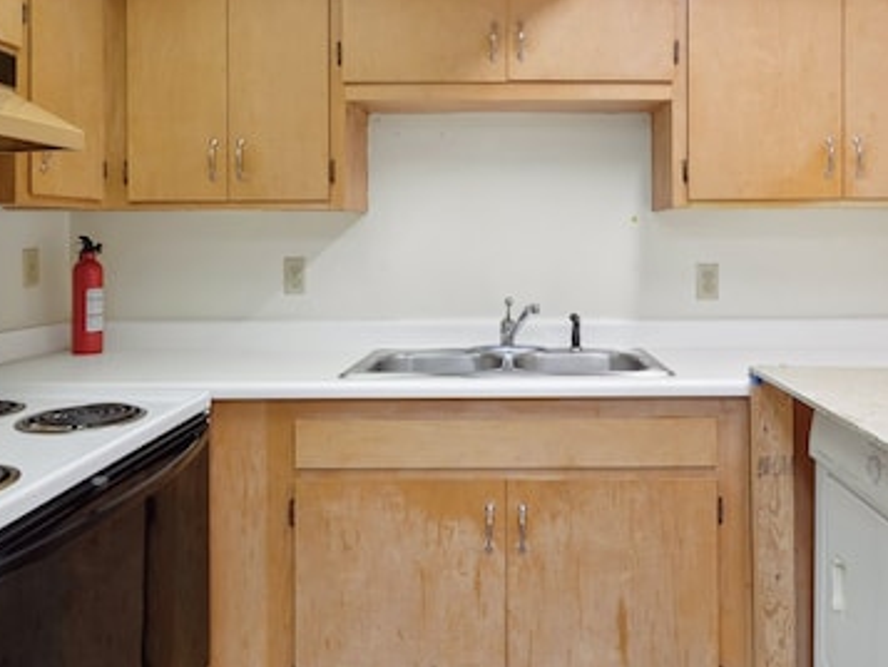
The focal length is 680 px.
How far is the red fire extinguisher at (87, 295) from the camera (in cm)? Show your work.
Endpoints: (87, 236), (87, 355)
Actual size ≈ 35.7 cm
Apparent size = 355 - 236 = 119 px
Distance from the camera = focal length * actual size / apparent size = 680 * 35.7 / 119 = 204.0 cm
